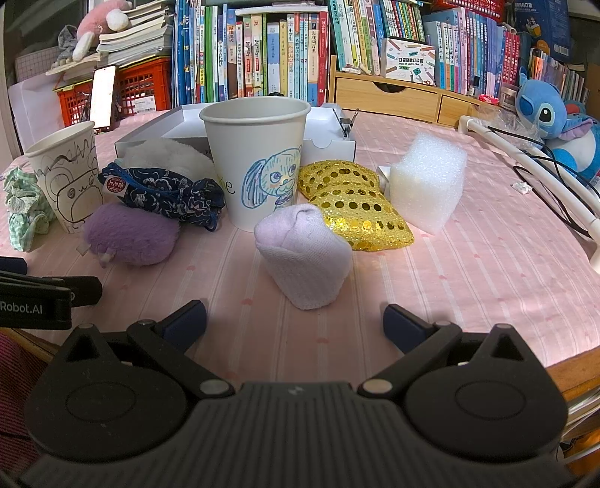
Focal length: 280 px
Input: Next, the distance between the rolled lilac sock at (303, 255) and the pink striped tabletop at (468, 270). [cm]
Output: Roughly 13.6 centimeters.
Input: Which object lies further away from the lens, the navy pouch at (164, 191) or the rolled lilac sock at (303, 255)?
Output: The navy pouch.
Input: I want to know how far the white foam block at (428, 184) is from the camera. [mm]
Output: Roughly 183 millimeters.
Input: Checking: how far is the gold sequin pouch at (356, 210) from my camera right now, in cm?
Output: Roughly 18.7 centimeters.
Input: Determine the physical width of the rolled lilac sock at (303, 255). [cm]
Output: Roughly 5.9 centimeters.
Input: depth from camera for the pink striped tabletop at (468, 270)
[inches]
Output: Roughly 7.2 inches.
